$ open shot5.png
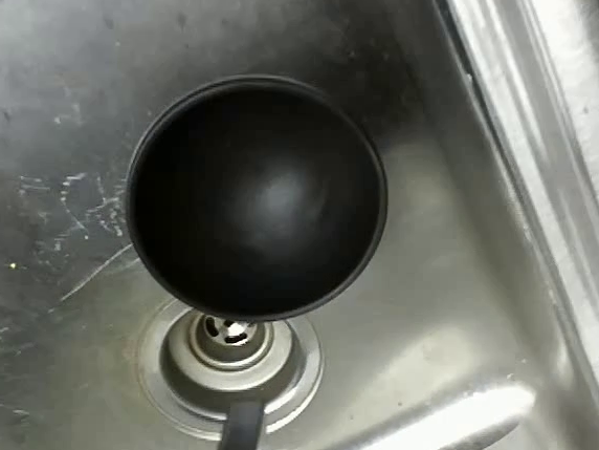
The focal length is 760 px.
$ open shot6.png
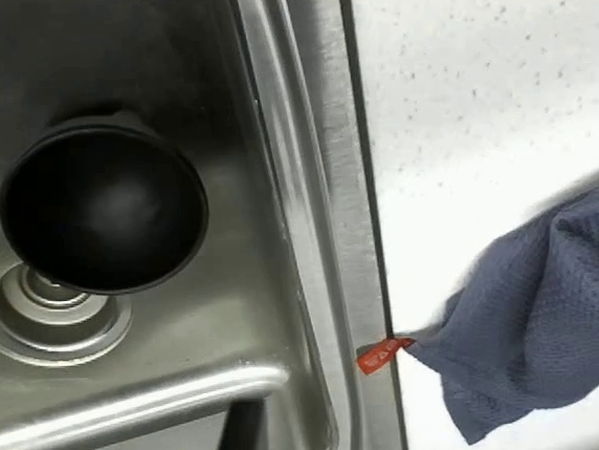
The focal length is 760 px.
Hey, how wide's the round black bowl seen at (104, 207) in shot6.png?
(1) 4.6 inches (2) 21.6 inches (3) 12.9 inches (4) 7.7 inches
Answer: (1) 4.6 inches
